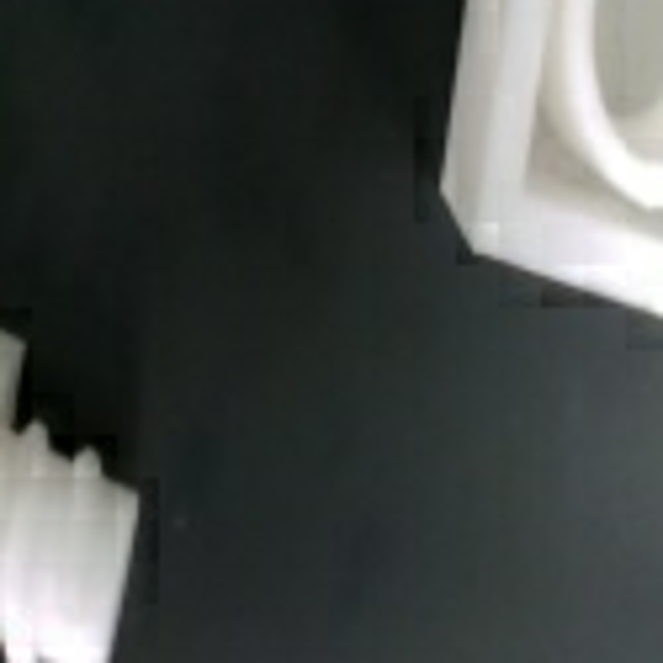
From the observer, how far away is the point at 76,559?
14.1 centimetres

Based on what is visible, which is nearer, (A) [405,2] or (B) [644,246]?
(B) [644,246]

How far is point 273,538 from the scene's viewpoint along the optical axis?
0.17m

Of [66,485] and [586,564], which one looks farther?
[586,564]

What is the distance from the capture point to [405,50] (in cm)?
15.4

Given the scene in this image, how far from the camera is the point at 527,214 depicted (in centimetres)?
12.7

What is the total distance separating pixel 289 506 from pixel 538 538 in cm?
5.0

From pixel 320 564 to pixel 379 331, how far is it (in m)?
0.03

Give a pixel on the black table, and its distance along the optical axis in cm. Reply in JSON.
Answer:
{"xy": [320, 236], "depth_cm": 15.8}

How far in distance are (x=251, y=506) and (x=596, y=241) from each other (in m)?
0.07

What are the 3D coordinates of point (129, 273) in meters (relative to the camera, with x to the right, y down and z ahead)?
(-0.038, -0.006, 0.157)

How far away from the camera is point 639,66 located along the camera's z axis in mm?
153

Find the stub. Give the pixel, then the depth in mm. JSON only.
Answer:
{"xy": [66, 564], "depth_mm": 141}

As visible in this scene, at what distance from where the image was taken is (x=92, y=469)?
147 millimetres

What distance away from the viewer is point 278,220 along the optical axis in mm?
157

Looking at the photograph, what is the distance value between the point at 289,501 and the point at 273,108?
0.142 feet

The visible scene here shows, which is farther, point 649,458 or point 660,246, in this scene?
point 649,458

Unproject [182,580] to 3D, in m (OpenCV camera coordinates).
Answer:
(-0.029, 0.028, 0.166)

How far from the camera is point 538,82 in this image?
0.405 feet
